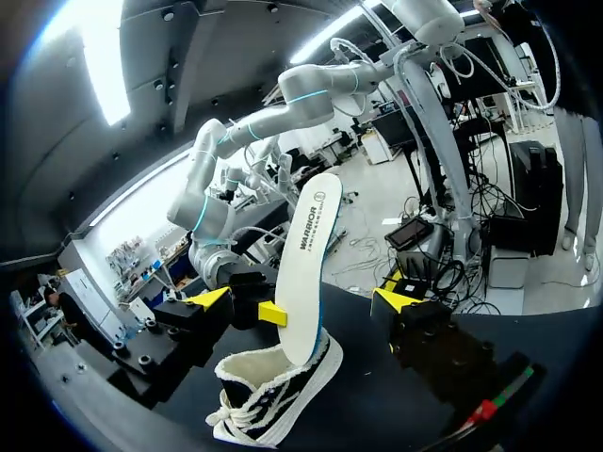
How far into the scene is the surface at (297, 243), counting from the camera in millimetres? Use a full sentence. Relative to the camera, the surface at (297, 243) sits at a depth of 245 mm.
Next: the surface at (399, 105) or the surface at (385, 137), which is closer to the camera? Use a full sentence. Between the surface at (399, 105) and the surface at (385, 137), the one closer to the camera is the surface at (399, 105).
What's the depth to the surface at (191, 76) in millimetres? Use a full sentence. Measured from the camera, the surface at (191, 76) is 2139 mm away.
Estimate depth: the surface at (322, 152). Answer in millimetres. Use a full sentence. Looking through the camera, the surface at (322, 152) is about 5717 mm away.
